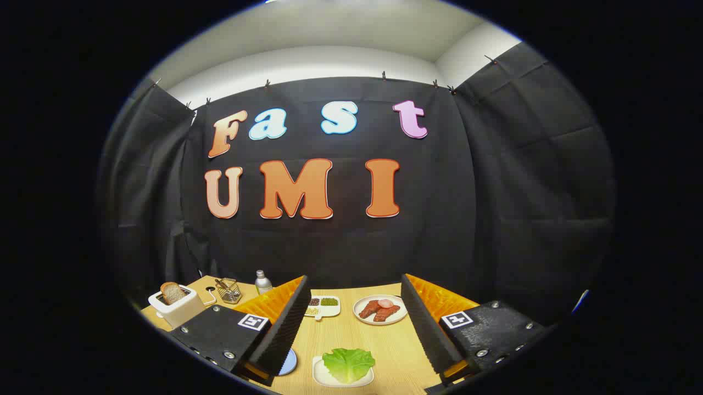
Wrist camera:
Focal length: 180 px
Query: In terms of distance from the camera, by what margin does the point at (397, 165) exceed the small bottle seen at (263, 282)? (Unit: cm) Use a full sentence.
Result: Along the optical axis, the point at (397, 165) is offset behind the small bottle seen at (263, 282) by 32.1 cm.
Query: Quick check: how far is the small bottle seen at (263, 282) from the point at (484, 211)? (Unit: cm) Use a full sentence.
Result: The small bottle seen at (263, 282) and the point at (484, 211) sit about 106.8 cm from each other.
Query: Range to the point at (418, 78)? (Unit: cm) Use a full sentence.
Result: The point at (418, 78) is at a depth of 88.0 cm.
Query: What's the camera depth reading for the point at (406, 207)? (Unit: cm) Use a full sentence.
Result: Measured from the camera, the point at (406, 207) is 83.3 cm away.
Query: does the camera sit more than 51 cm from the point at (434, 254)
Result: yes
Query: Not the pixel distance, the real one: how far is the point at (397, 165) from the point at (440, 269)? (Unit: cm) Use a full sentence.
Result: Going straight from the point at (397, 165) to the point at (440, 269) covers 65.7 cm.
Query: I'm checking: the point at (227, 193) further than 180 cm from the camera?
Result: no
